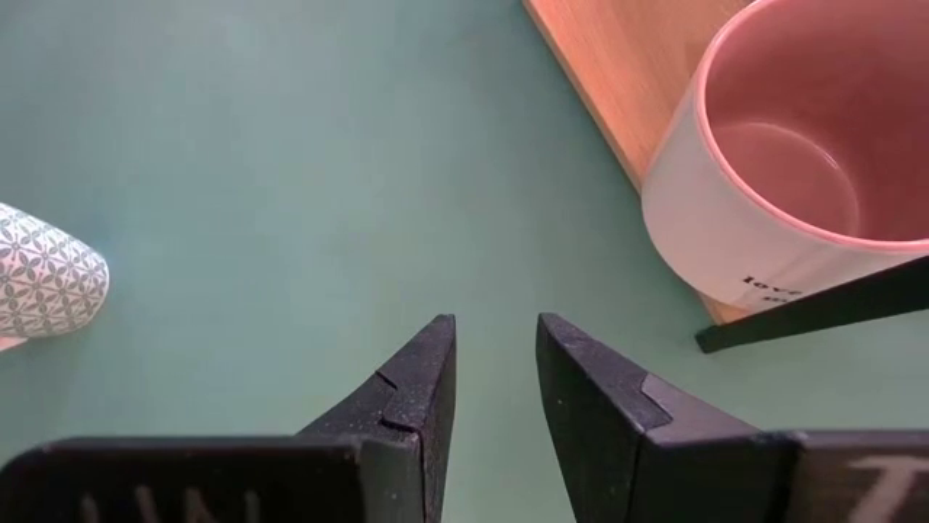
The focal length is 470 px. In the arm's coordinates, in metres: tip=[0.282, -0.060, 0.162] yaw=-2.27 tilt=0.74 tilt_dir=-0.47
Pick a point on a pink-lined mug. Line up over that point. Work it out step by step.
Pink-lined mug: at (813, 160)
Going straight down, the gripper lands at: (545, 399)
Gap right in the image ~ 0.132 m
Gap up in the image ~ 0.098 m
Image right, in the arm's axes = (cos(yaw), sin(yaw)) = (cos(-2.27), sin(-2.27)) = (-0.644, -0.765)
Image up, in the arm's axes = (-sin(yaw), cos(yaw)) = (0.765, -0.644)
Move = gap right * image right + gap up * image up = 0.132 * (-0.644, -0.765) + 0.098 * (0.765, -0.644) = (-0.010, -0.164) m
Target = tip + move = (0.282, -0.060) + (-0.010, -0.164) = (0.272, -0.224) m
Length of the move = sqrt((-0.010)**2 + (-0.164)**2) = 0.164 m
Lined up before the move (within 0.02 m)? 0.164 >= 0.02, so no
